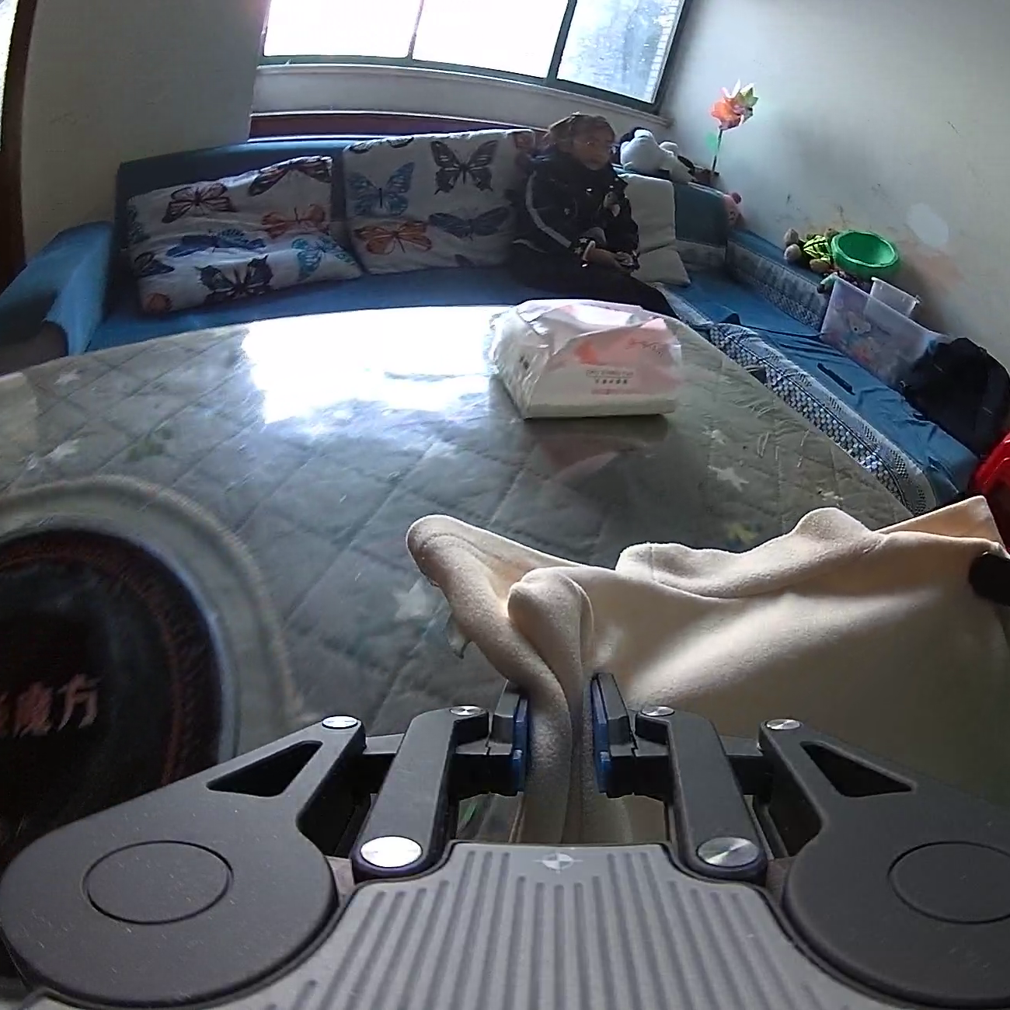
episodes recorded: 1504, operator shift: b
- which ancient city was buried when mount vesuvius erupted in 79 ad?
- pompeii was buried by the eruption, along with nearby towns like herculaneum.
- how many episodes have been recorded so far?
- 1504 episodes
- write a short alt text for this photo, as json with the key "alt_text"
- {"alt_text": "a robotic gripper holding a cream cloth at a table, with a person sitting on a blue couch by a window"}
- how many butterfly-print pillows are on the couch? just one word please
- two
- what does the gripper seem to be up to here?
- it seems to be handling a cream cloth over the table, maybe to fold or spread it.
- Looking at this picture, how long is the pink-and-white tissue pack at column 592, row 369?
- Estimated 13.7 cm.
